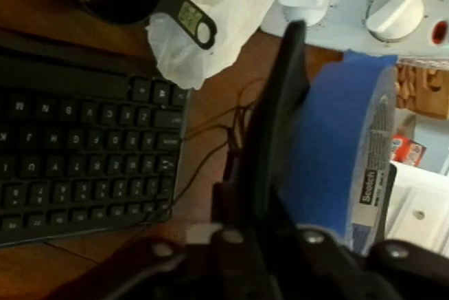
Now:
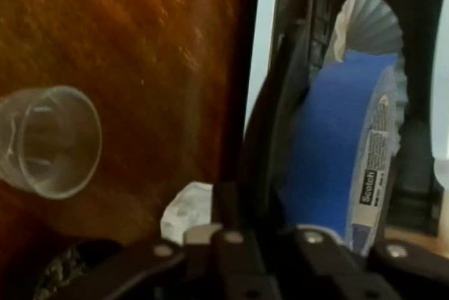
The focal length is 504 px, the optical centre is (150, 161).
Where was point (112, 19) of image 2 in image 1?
out of view
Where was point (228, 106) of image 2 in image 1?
out of view
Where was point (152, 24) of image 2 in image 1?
out of view
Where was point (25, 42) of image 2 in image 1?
out of view
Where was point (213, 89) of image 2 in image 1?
out of view
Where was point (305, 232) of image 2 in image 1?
on the gripper
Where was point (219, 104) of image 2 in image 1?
out of view
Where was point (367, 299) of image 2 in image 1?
on the gripper
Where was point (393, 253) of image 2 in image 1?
on the gripper
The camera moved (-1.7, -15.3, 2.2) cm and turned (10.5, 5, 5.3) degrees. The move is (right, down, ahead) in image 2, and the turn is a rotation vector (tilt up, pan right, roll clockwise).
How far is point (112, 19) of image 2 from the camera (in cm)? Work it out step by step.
Same point in image 1: out of view, so can't triangulate
Estimated depth ≈ 34.1 cm
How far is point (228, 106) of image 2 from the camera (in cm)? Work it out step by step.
Same point in image 1: out of view, so can't triangulate
Estimated depth ≈ 47.9 cm
